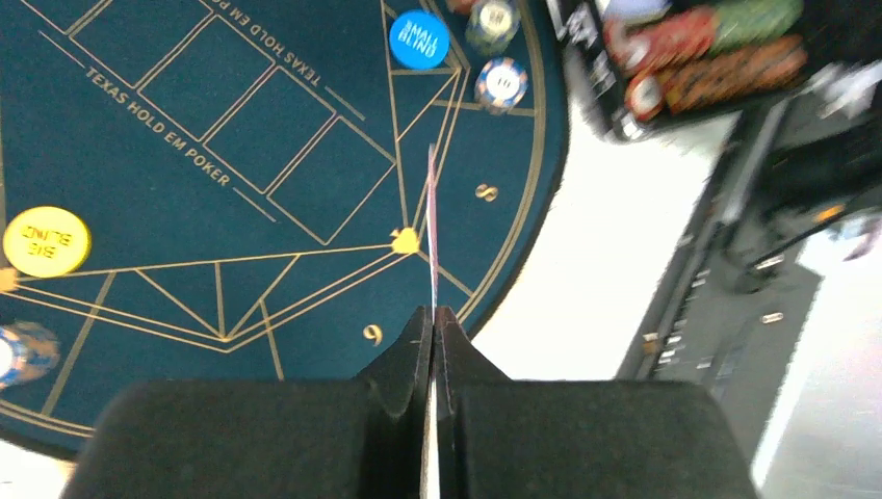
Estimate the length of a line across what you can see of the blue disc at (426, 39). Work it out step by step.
True span ~ 5.1 cm
Endpoints: (389, 39), (449, 39)
Span in pixels = 449 - 389 = 60 px
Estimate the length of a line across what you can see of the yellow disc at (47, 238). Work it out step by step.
True span ~ 5.2 cm
Endpoints: (47, 206), (47, 278)
Span in pixels = 278 - 206 = 72 px
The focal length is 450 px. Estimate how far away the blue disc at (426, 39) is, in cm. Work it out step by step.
Distance from the camera = focal length * true span / span in pixels = 450 * 5.1 / 60 = 38.2 cm
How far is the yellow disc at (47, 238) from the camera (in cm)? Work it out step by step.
Distance from the camera = focal length * true span / span in pixels = 450 * 5.2 / 72 = 32.5 cm
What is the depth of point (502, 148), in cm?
38.2
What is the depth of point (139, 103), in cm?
34.0
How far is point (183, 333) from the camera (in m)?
0.33
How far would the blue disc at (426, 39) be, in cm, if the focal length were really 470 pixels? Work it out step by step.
Distance from the camera = focal length * true span / span in pixels = 470 * 5.1 / 60 = 40.0 cm
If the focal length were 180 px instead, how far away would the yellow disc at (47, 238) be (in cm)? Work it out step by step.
Distance from the camera = focal length * true span / span in pixels = 180 * 5.2 / 72 = 13.0 cm
